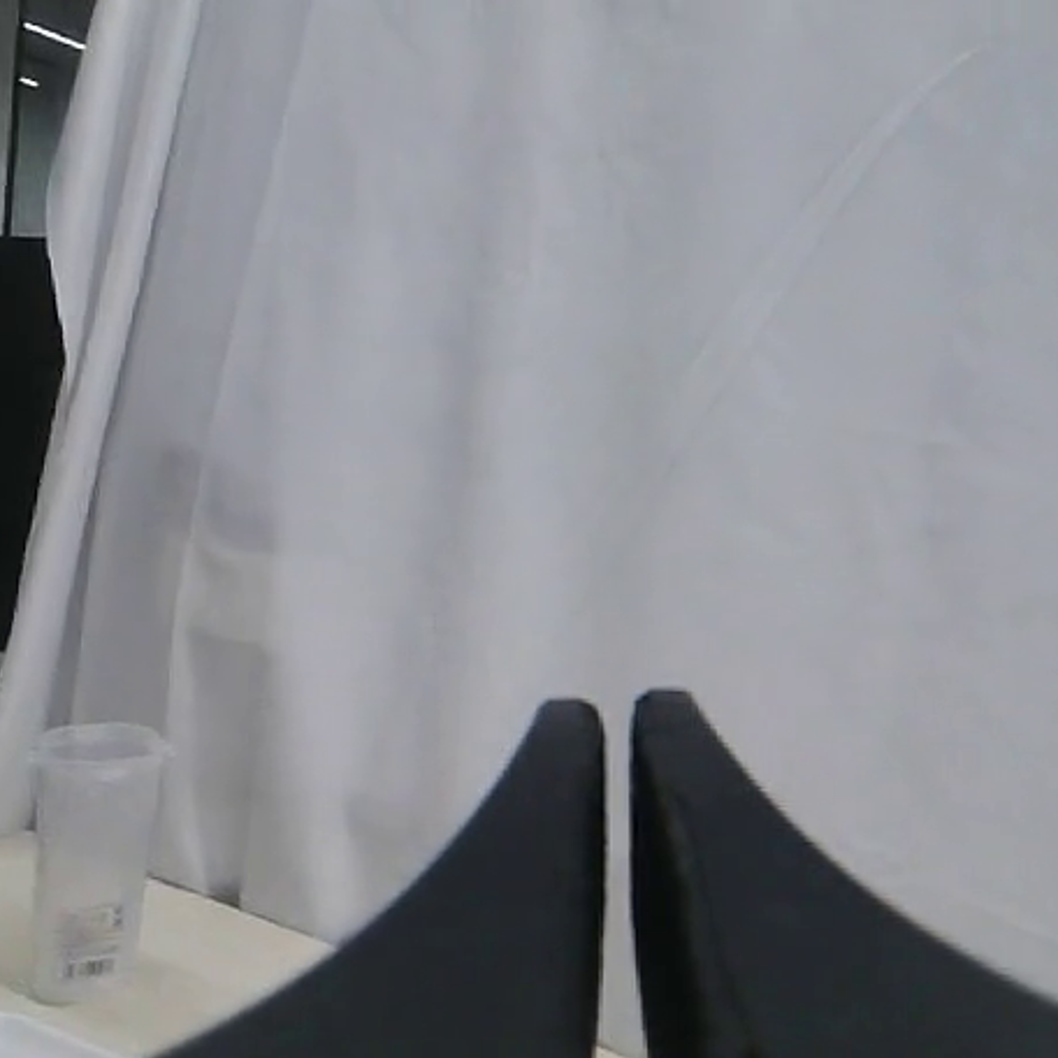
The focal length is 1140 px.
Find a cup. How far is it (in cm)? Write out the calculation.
Pixel: (96, 766)
Edge pixels: (98, 987), (101, 725)
Span in pixels = sqrt((101 - 98)^2 + (987 - 725)^2) = 262 px
True span ≈ 17.3 cm
Depth = focal length * true span / span in pixels = 1140 * 17.3 / 262 = 75.3 cm
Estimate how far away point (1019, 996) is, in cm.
6.1
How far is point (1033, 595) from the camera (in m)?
0.708
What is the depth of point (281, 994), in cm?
6.5
